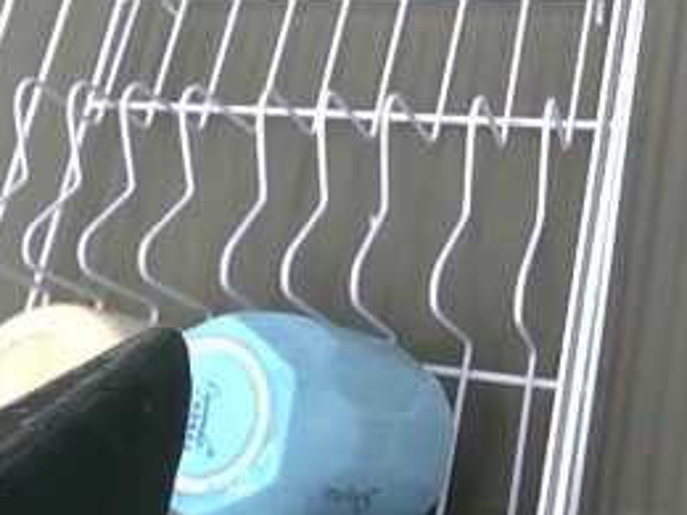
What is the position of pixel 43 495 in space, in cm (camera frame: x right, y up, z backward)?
(-2.8, -2.3, -10.6)

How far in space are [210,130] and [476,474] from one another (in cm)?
21.9

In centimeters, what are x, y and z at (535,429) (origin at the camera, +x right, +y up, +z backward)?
(7.7, -6.8, -41.0)

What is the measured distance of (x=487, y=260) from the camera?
44.0 centimetres

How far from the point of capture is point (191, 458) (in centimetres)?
32.5

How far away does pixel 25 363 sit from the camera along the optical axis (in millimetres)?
391

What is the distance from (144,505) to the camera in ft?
0.445

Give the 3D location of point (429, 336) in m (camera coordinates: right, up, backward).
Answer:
(0.037, -0.033, -0.441)

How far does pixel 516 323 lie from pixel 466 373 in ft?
0.097

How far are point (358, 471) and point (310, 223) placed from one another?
0.160m

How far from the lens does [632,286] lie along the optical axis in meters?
0.411

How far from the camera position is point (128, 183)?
532 millimetres

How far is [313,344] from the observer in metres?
0.339

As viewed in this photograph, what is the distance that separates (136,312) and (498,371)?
18.5 cm

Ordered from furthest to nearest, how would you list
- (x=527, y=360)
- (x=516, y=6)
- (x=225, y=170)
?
(x=225, y=170) → (x=516, y=6) → (x=527, y=360)

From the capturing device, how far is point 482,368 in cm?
42.7

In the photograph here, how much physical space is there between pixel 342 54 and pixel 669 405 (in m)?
0.227

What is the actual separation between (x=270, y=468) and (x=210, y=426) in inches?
0.94

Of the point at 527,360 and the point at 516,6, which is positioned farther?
the point at 516,6

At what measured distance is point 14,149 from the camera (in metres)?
0.579

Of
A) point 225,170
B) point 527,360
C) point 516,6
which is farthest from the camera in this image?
point 225,170

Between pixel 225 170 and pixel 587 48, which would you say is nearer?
pixel 587 48
